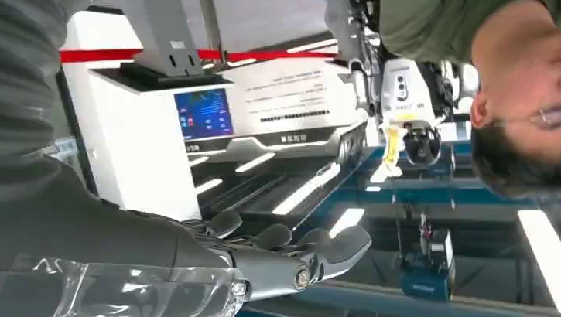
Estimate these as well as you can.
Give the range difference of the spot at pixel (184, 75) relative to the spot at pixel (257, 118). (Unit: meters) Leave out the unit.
-5.21
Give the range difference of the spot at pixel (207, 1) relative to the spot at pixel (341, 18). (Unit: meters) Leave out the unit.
-1.18
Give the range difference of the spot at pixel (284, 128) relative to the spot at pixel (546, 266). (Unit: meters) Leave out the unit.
4.17
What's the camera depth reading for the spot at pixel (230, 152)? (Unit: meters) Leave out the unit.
6.30
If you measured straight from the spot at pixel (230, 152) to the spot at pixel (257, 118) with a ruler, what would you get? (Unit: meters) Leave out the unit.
0.84
